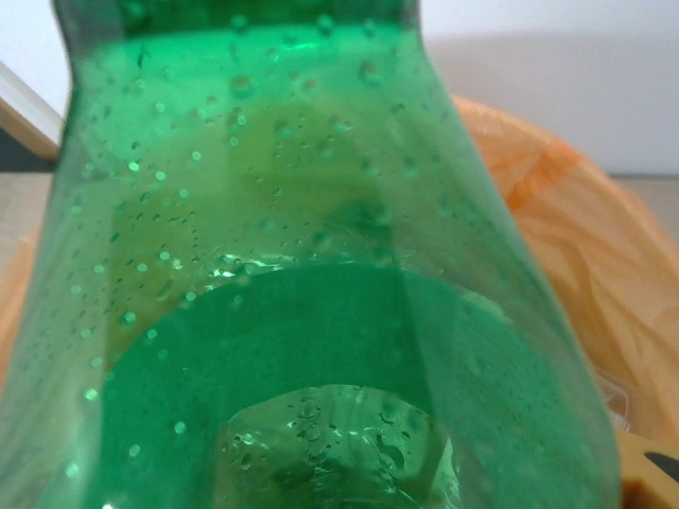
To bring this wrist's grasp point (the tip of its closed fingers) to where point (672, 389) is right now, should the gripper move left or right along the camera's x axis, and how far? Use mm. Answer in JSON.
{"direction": "right", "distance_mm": 104}

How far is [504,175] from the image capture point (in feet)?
0.621

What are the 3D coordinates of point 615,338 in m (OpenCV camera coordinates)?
(0.106, 0.033, 0.158)

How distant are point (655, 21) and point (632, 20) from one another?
0.016 metres

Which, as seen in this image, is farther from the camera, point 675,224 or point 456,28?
point 675,224

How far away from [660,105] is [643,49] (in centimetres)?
7.3

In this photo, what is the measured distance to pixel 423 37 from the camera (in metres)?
0.369

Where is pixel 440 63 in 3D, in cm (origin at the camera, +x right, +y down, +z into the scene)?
(9.7, -17.7, 38.9)

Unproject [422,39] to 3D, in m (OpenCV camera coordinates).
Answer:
(0.077, -0.189, 0.371)

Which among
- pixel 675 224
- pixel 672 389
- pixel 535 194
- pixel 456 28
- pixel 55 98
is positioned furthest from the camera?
pixel 55 98

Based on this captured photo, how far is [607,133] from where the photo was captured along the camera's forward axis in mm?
427

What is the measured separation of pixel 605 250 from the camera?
6.15 inches

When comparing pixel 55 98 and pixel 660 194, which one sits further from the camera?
pixel 55 98

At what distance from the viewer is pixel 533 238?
7.87 inches

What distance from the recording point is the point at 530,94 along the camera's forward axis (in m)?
0.403

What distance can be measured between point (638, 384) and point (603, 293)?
3.5 cm

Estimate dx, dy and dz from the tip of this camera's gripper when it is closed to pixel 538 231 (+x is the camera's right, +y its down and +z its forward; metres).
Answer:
(0.093, -0.043, 0.100)

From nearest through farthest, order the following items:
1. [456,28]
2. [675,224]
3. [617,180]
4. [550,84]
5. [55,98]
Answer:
[456,28] → [550,84] → [675,224] → [617,180] → [55,98]

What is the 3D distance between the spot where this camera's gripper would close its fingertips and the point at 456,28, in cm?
36.1

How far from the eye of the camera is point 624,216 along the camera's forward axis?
0.474ft

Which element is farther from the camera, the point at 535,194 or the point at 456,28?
the point at 456,28

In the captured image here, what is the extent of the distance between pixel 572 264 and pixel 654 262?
0.142ft

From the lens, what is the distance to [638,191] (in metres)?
0.458

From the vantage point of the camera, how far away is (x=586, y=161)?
0.153 meters

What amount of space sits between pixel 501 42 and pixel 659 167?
25.0cm

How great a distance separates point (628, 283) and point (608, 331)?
0.024m
